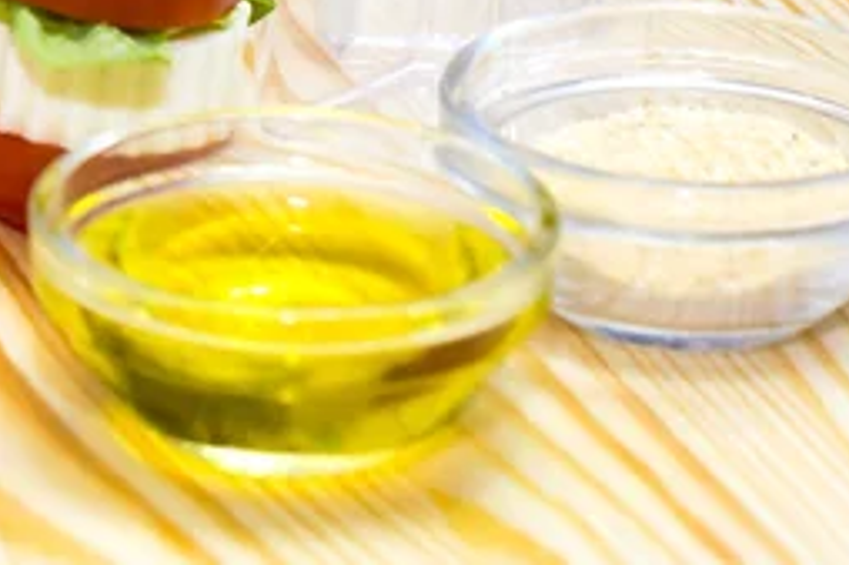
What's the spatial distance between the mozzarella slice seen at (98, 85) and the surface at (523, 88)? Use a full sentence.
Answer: A straight line from the mozzarella slice seen at (98, 85) to the surface at (523, 88) would be 58 mm long.
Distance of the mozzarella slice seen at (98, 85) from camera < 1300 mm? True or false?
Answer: True.
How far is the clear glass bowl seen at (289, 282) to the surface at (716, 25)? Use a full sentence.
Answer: The direct distance between the clear glass bowl seen at (289, 282) and the surface at (716, 25) works out to 88 mm.
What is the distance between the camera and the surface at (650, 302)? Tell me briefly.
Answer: The scene depth at the surface at (650, 302) is 530 mm.
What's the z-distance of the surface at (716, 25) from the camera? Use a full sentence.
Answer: Along the camera's viewing axis, the surface at (716, 25) is 572 mm out.
